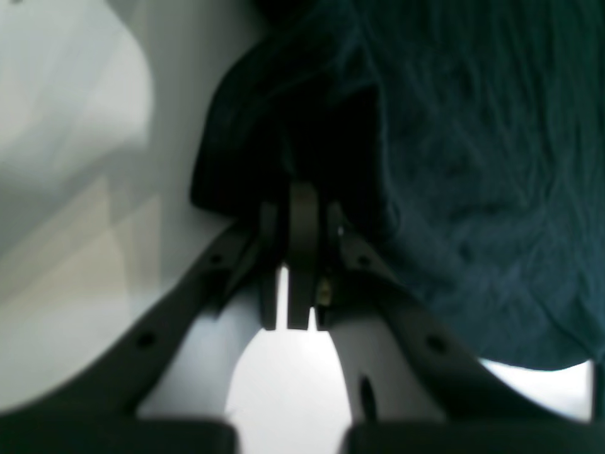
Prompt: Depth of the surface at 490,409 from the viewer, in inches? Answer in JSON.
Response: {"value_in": 2.0}

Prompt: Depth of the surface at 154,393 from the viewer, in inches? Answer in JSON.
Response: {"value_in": 2.0}

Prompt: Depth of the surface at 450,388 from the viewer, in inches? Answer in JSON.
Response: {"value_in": 2.1}

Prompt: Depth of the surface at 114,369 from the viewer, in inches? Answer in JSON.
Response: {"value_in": 2.2}

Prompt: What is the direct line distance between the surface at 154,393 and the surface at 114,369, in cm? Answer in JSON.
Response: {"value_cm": 0.9}

